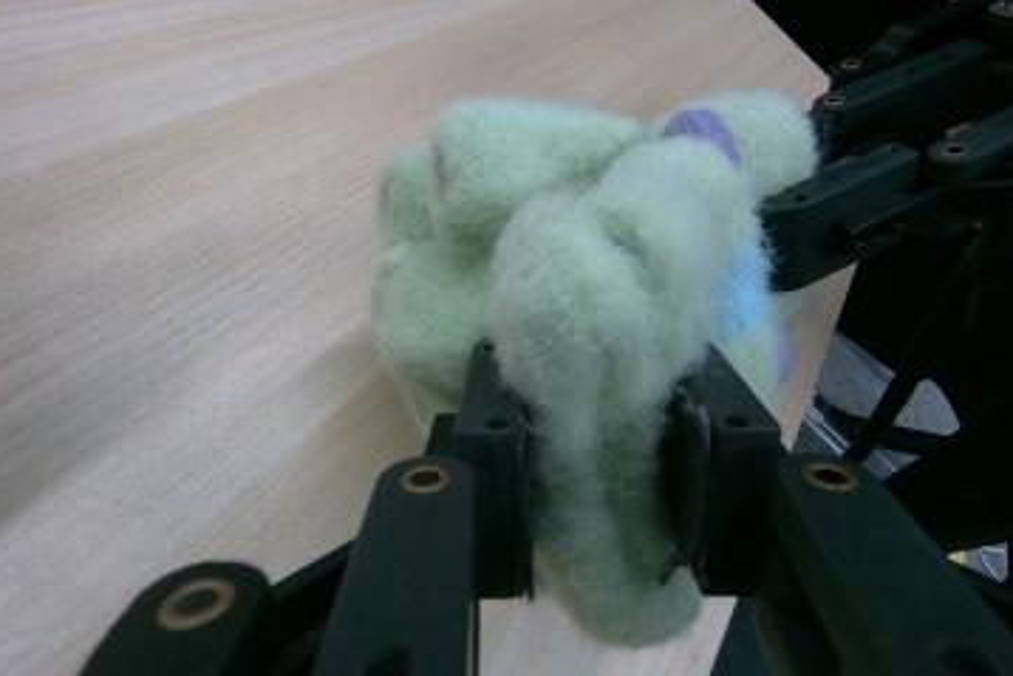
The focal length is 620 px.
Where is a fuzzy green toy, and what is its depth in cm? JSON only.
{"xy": [575, 244], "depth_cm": 7.4}
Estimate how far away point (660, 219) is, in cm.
7.6
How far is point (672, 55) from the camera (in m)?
0.300
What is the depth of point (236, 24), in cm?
17.5
